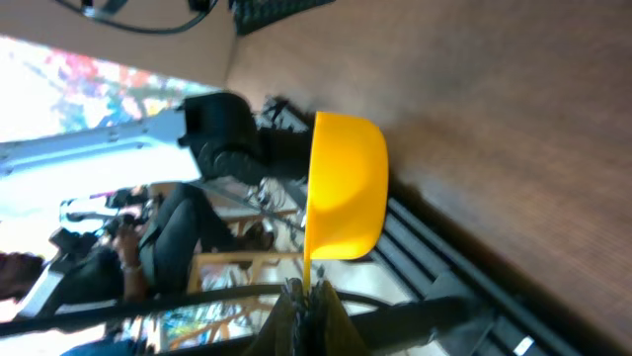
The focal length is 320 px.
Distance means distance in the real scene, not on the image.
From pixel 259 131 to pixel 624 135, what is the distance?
29.0cm

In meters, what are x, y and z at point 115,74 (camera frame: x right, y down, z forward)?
(-0.974, -0.504, 1.562)

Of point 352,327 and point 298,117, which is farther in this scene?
point 298,117

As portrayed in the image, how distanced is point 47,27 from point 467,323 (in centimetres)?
88.7

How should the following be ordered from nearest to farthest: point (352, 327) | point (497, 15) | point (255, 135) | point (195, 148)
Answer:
1. point (352, 327)
2. point (497, 15)
3. point (195, 148)
4. point (255, 135)

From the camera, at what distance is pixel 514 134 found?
0.220 meters

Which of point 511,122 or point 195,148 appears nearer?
point 511,122

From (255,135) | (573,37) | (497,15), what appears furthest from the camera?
(255,135)

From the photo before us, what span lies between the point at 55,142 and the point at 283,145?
214 millimetres

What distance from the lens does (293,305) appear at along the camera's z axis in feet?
0.248

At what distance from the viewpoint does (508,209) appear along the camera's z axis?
0.221 meters

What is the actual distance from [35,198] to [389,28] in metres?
0.382

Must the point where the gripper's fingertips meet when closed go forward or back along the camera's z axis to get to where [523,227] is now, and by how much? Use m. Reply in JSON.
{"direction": "forward", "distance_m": 0.117}

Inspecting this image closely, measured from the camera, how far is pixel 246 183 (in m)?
0.341

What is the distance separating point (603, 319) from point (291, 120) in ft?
1.203

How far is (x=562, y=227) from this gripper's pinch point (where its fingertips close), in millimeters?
181

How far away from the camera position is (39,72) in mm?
1438

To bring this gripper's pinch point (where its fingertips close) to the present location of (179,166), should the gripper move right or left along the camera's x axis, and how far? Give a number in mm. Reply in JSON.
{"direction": "left", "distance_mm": 130}

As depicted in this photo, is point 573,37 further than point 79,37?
No

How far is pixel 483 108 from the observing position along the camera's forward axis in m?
0.241

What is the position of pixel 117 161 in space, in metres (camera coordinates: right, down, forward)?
(-0.180, -0.014, 0.293)

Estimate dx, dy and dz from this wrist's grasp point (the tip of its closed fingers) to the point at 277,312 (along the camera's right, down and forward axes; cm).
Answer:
(-0.8, -0.5, -2.4)

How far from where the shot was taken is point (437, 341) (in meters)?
0.227

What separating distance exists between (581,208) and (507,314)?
0.078 m

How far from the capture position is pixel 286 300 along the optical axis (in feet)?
0.254

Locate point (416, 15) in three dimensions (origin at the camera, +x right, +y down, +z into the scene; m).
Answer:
(0.098, -0.154, 0.303)

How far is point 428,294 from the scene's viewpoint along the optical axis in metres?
0.242
